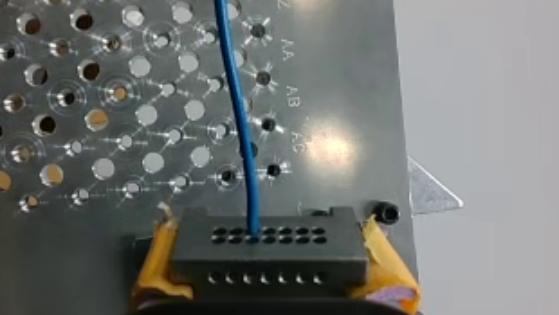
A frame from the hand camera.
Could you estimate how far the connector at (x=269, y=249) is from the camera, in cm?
Somewhere near 11.3 centimeters.

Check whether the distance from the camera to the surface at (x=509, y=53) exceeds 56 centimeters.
no

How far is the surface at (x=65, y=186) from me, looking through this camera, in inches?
It's about 8.5 inches away.

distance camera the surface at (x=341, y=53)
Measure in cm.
Estimated at 23.9 centimeters.

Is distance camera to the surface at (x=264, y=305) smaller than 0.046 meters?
no

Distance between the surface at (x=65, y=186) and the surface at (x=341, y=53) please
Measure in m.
They're about 0.129 meters apart.

